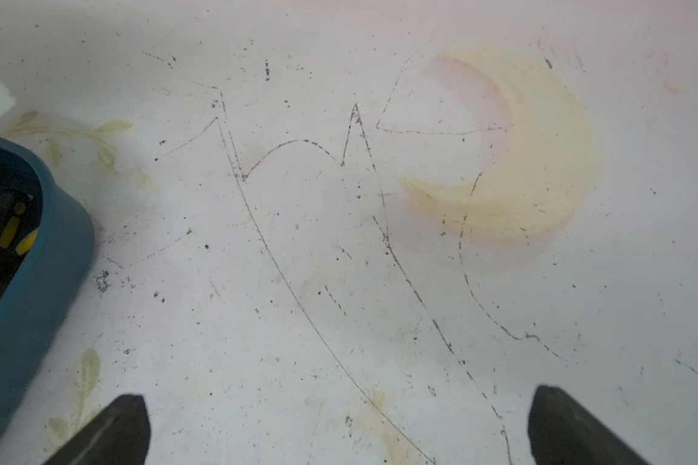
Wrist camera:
How far do the fingertips need to slide left or right to match up with the tray @ (x=34, y=328) (cm)?
Answer:
Left 17.4 centimeters
Work out how far the tray @ (x=34, y=328) is from the camera's viewpoint. In cm, please.
Answer:
23.6 centimeters
